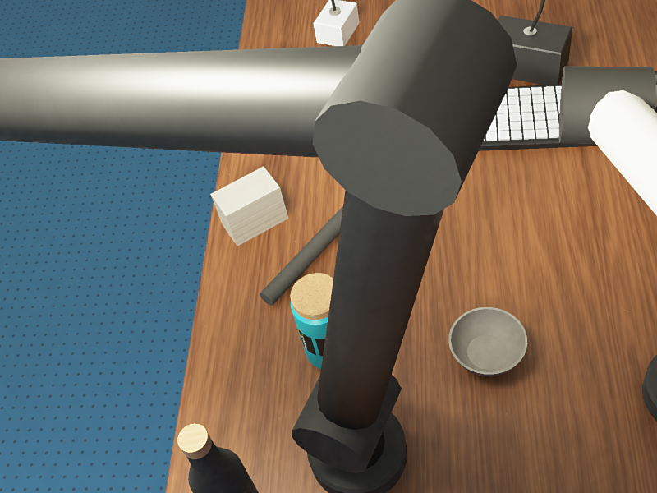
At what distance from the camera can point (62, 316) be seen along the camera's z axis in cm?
211.9

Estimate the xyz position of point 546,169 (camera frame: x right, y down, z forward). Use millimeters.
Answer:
(330, -116, 1262)

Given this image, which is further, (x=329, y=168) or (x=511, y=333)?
(x=511, y=333)

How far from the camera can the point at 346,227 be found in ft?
1.936

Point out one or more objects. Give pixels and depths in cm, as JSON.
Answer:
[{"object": "bottle", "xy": [213, 464], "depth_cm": 84.4}, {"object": "block", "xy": [250, 205], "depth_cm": 121.0}]

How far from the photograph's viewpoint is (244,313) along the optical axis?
1.180m

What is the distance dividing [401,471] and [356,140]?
0.622 metres

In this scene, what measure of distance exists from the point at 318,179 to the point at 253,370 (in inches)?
13.51

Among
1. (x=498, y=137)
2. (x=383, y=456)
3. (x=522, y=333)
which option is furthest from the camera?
(x=498, y=137)

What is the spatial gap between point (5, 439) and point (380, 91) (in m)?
1.756

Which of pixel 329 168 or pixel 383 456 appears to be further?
pixel 383 456

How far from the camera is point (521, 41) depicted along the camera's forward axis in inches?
52.50

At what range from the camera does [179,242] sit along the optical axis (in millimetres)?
2212

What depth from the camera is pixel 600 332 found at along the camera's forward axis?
3.559ft

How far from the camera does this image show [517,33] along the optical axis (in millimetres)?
1346

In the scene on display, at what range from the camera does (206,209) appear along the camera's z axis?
2269mm

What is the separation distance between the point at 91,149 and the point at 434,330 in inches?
64.86

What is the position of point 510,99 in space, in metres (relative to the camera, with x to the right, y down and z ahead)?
(0.292, -0.237, 1.338)
